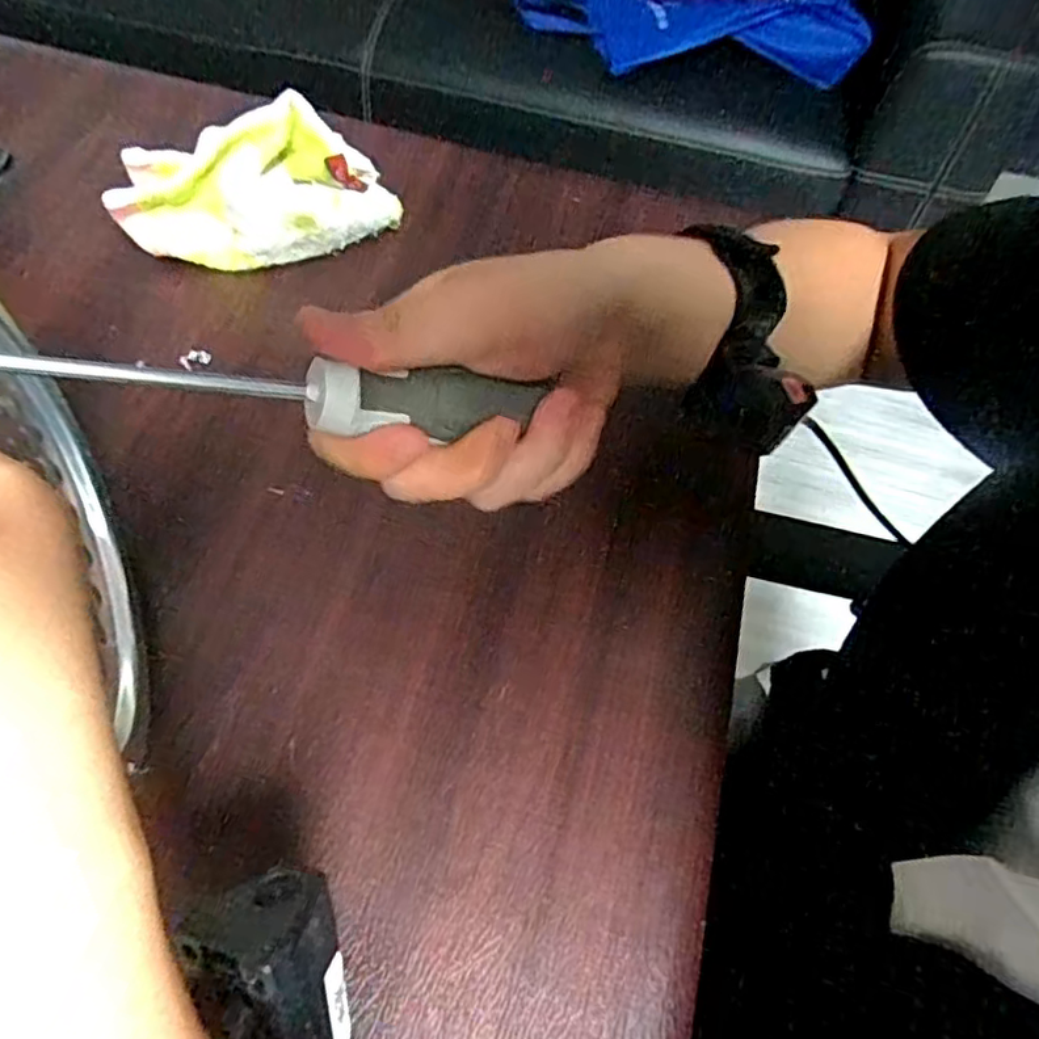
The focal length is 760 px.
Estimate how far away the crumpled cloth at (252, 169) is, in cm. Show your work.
Edge pixels: (128, 238), (361, 152)
True size ≈ 14.7 cm
Size in the image = √((361 - 128)² + (238 - 152)²) = 248 px
Depth = focal length × true size / size in the image = 760 × 14.7 / 248 = 45.0 cm
